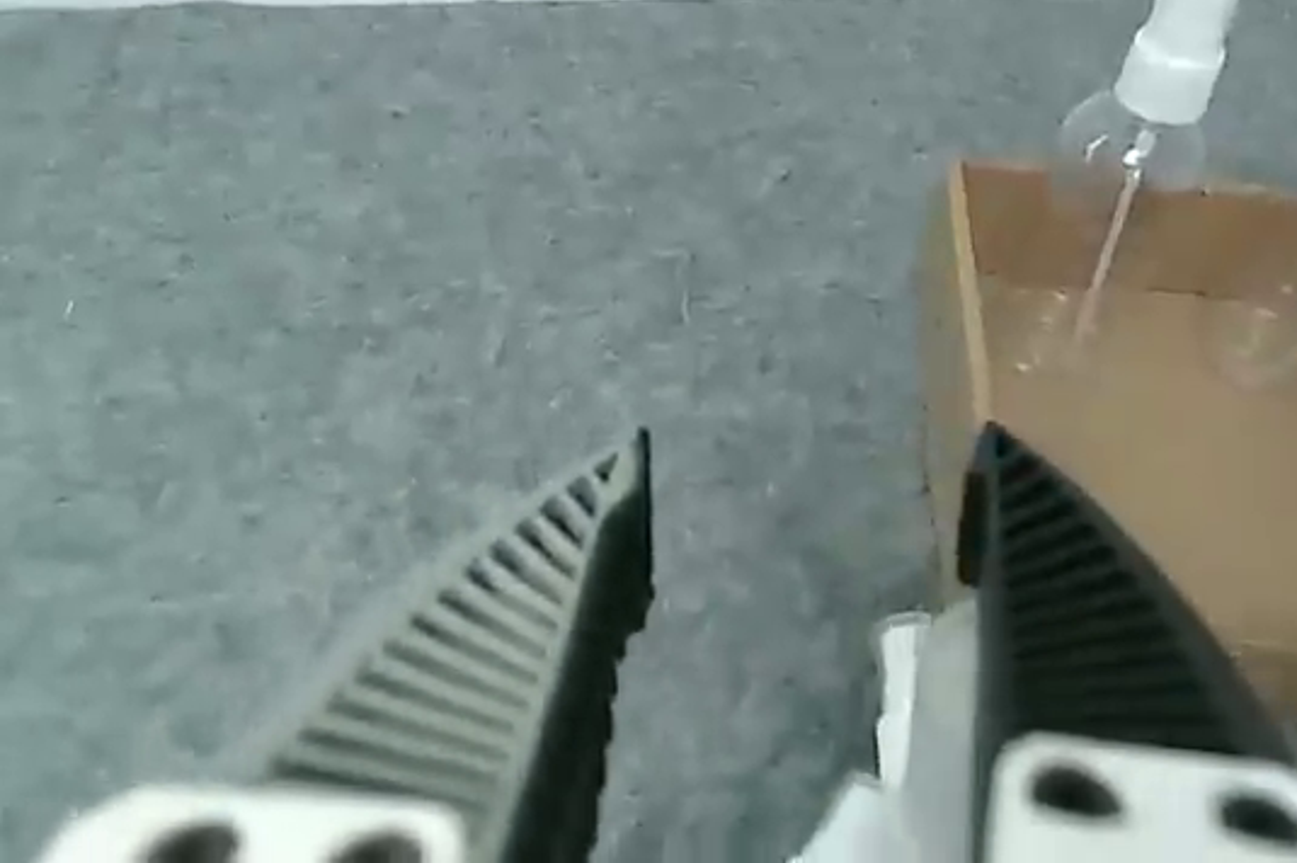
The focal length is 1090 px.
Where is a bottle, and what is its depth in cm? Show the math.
Pixel: (1128, 139)
Edge pixels: (1058, 147), (1201, 175)
Apparent size = sqrt((1201 - 1058)^2 + (175 - 147)^2) = 146 px
Real size: about 4.4 cm
Distance from the camera = focal length * real size / apparent size = 1090 * 4.4 / 146 = 32.8 cm
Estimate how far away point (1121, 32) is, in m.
0.54
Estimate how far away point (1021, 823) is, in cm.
7.0
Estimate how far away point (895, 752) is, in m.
0.28
